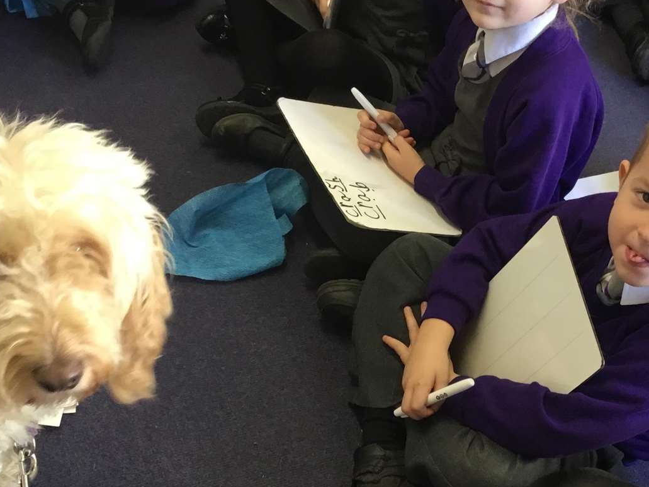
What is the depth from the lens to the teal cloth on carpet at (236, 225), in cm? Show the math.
Edges: (167, 246), (306, 200)
Actual size parallel to the image plane ≈ 38.2 cm
Size in pixels = sqrt((306 - 167)^2 + (246 - 200)^2) = 146 px
Focal length ≈ 690 px
Depth = focal length * actual size / size in pixels = 690 * 38.2 / 146 = 180.5 cm
